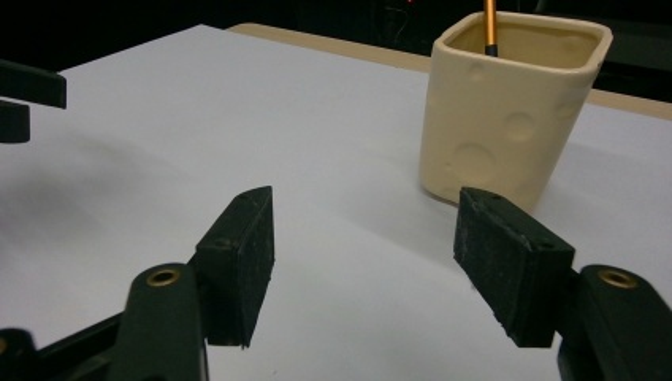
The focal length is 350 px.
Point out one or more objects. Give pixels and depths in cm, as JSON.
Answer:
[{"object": "orange stick", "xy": [490, 26], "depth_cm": 21.8}]

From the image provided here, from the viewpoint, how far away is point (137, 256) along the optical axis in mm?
229

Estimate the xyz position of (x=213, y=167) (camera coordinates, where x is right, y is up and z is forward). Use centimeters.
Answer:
(-10.5, 2.0, 29.8)

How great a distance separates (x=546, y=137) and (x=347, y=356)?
0.152m

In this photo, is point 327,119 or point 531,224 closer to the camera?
point 531,224

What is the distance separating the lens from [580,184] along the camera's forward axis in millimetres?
258

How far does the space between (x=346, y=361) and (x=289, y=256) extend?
0.247 feet

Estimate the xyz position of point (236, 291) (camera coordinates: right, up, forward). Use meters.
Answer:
(-0.020, -0.021, 0.070)

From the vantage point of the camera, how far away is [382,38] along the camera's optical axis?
1.866 m

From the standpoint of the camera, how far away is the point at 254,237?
0.260 feet

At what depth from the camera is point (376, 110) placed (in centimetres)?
35.5

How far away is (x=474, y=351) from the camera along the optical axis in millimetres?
170

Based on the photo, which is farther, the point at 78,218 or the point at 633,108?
the point at 633,108

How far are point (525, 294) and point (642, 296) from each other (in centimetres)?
1.9

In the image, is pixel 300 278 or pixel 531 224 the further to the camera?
pixel 300 278

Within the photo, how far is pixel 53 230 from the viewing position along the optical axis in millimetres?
251

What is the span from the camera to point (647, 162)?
27.1cm

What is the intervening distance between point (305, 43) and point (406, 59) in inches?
7.16
